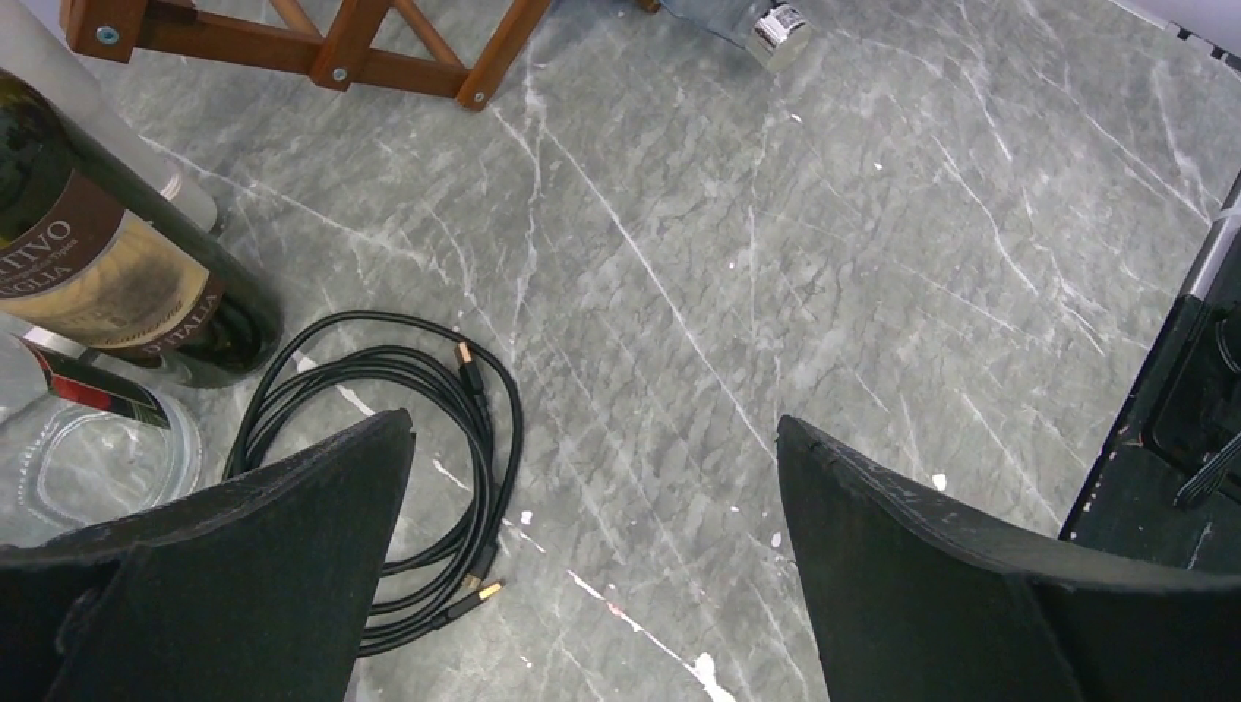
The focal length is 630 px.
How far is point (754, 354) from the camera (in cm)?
39.3
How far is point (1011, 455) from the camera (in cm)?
38.1
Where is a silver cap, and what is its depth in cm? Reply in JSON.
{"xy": [782, 32], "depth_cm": 37.1}
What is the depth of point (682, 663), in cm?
33.7
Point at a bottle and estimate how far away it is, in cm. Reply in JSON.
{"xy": [117, 278], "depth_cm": 25.2}
